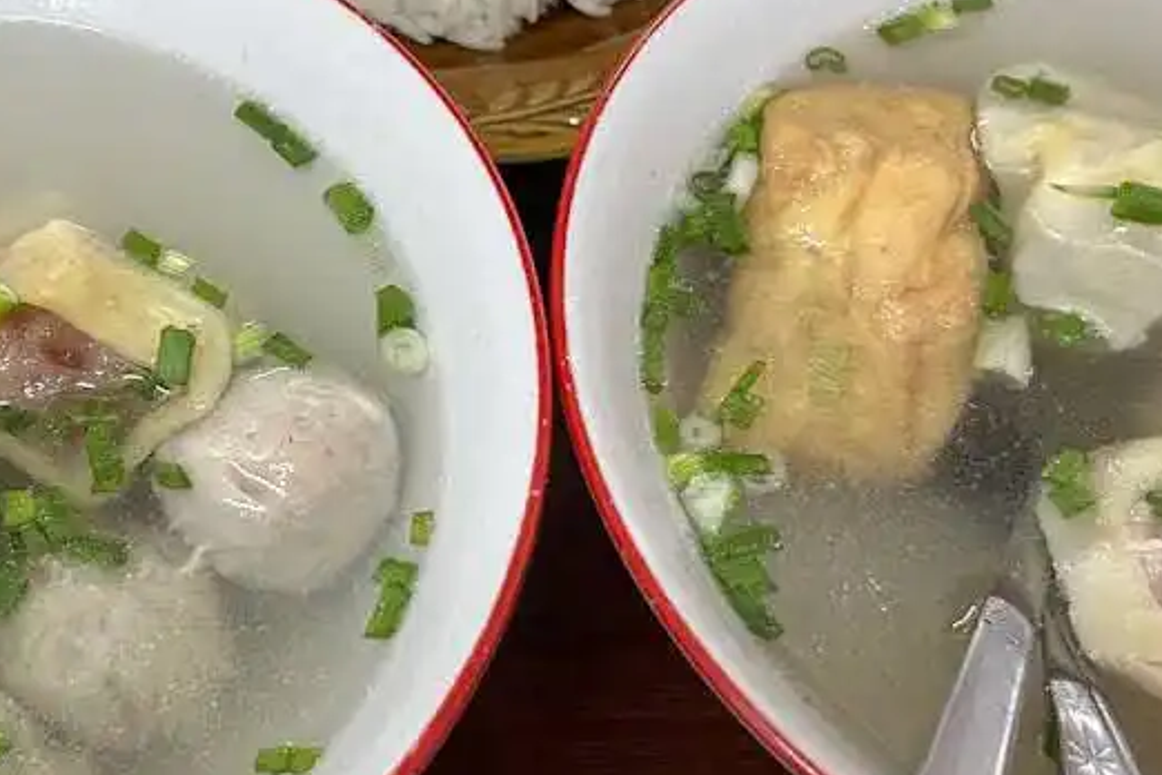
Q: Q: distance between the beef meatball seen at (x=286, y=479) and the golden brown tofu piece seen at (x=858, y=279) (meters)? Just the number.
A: 0.081
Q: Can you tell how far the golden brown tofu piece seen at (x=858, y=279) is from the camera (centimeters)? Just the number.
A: 29.4
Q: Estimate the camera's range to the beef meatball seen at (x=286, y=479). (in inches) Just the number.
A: 10.9
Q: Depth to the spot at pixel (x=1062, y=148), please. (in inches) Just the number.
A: 12.1
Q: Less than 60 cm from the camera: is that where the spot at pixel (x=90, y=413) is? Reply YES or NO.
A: YES
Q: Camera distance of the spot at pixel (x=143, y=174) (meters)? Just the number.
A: 0.314
